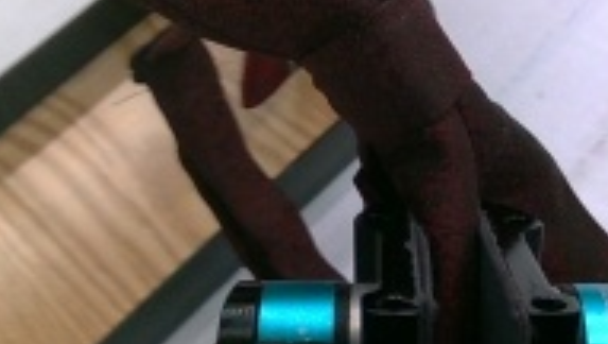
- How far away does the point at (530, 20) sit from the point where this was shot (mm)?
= 255
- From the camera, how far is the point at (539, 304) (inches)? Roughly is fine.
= 3
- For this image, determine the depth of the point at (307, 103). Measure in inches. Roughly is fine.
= 10
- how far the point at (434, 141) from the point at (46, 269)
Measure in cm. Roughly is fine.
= 18
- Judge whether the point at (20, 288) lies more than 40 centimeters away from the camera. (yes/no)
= No
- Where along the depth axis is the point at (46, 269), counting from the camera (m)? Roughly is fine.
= 0.23
